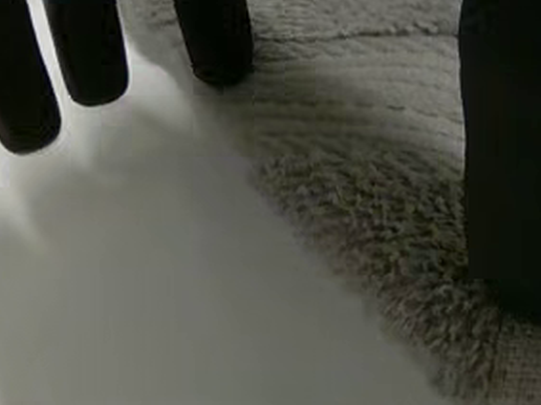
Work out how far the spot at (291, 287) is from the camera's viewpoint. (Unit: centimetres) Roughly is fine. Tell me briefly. The spot at (291, 287) appears at a camera distance of 14 cm.
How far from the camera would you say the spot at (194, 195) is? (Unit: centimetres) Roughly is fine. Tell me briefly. The range from the camera to the spot at (194, 195) is 15 cm.
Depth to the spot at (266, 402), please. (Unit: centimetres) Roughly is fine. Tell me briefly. Looking through the camera, the spot at (266, 402) is about 12 cm away.
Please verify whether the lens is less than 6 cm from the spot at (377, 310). No
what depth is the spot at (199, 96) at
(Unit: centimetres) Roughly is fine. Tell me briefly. The spot at (199, 96) is at a depth of 17 cm.
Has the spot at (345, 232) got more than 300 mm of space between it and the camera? No
